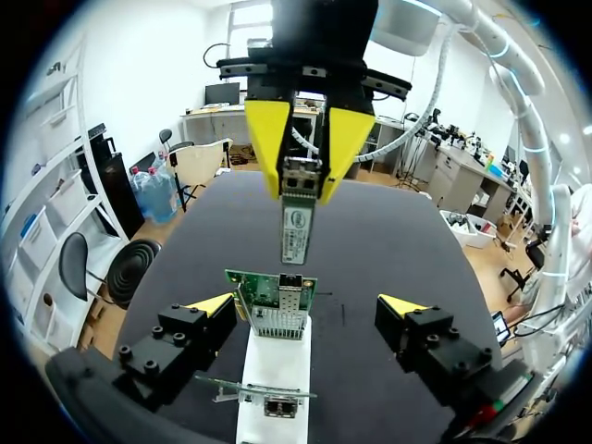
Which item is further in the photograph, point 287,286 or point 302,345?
point 302,345

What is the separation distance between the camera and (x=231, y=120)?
2513 mm

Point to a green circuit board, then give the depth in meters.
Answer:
(278, 309), 0.156 meters

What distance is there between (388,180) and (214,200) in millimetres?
2478

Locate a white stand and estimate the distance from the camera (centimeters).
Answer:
[272,369], 18.7 centimeters

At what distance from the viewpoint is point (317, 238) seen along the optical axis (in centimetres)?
37.6

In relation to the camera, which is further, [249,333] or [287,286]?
[249,333]

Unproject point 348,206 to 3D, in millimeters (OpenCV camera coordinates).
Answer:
(105, -47, 462)

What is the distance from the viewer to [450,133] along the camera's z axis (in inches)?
54.05

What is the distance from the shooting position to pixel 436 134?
1511mm

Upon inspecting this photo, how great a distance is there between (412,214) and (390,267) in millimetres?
217

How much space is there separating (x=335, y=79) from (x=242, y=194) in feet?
1.300

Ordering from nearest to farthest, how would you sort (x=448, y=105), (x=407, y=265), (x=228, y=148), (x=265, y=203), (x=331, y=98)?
(x=331, y=98) → (x=407, y=265) → (x=265, y=203) → (x=228, y=148) → (x=448, y=105)

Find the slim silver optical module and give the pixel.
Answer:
(298, 227)

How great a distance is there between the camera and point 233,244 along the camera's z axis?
0.343 metres

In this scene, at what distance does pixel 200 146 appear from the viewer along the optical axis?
3.365 ft

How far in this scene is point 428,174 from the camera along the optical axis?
202.8cm

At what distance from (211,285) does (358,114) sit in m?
0.298

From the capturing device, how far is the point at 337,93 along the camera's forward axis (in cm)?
11.3

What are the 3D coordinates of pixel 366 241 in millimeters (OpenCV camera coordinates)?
(125, 32, 379)
